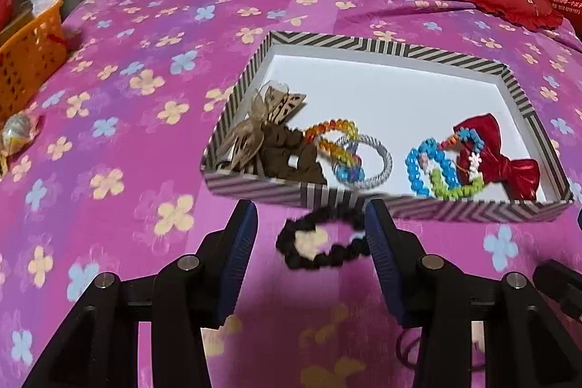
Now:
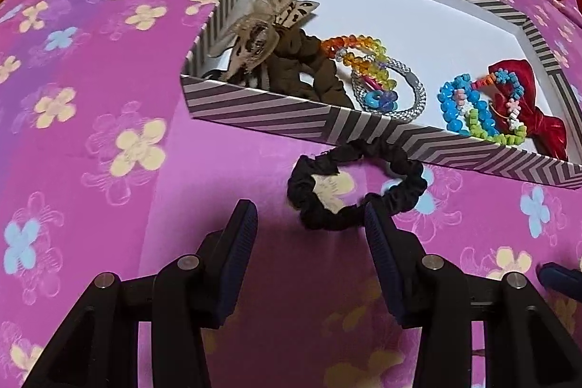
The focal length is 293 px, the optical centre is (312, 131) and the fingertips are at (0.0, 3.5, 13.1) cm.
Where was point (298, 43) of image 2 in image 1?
[283, 136]
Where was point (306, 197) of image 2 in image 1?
[289, 248]
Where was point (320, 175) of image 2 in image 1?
[302, 231]
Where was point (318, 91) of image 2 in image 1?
[300, 171]
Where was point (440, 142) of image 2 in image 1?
[389, 203]
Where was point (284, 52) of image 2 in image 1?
[273, 145]
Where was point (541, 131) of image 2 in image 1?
[507, 176]
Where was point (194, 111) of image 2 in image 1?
[211, 189]
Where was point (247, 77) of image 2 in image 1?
[243, 168]
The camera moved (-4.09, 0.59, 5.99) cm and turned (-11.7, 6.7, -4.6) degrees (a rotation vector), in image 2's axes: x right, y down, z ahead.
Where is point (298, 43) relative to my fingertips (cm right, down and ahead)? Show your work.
Same point in image 1: (283, 136)
Lens distortion: small
Without the rotation = (283, 136) rotated by (11.7, -6.7, 4.6) degrees = (249, 71)
Disparity in x = 249 − 298 = -49 px
Pixels from centre = 249 − 312 = -63 px
Depth = (focal length × move right − pixels from centre × move ahead) ÷ disparity = (293 × (-4.09) − (-63) × 5.99) ÷ (-49) = (-1198.37 − (-377.37)) ÷ (-49) = -821 ÷ (-49) = 16.8 cm
Right of the camera ≈ -0.8 cm
Down from the camera ≈ -5.3 cm
From the fingertips = (right, down, depth) − fingertips = (-0.8, -5.3, 16.8) − (0.0, 3.5, 13.1) = (-0.8, -8.8, 3.7) cm
Would closing now pinch that exact spot? no
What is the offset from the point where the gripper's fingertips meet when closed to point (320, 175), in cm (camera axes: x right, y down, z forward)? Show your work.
Same point in image 1: (302, 231)
Lens distortion: small
Without the rotation = (302, 231) rotated by (11.7, -6.7, 4.6) degrees = (263, 166)
Disparity in x = 263 − 320 = -57 px
Pixels from centre = 263 − 312 = -49 px
Depth = (focal length × move right − pixels from centre × move ahead) ÷ disparity = (293 × (-4.09) − (-49) × 5.99) ÷ (-57) = (-1198.37 − (-293.51)) ÷ (-57) = -904.86 ÷ (-57) = 15.9 cm
Right of the camera = (x − centre x) × depth ÷ focal length = (320 − 312) × 15.9 ÷ 293 = 0.4 cm
Down from the camera = (y − centre y) × depth ÷ focal length = (175 − 131) × 15.9 ÷ 293 = 2.4 cm
From the fingertips = (right, down, depth) − fingertips = (0.4, 2.4, 15.9) − (0.0, 3.5, 13.1) = (0.4, -1.1, 2.8) cm
Would closing now pinch that exact spot? no
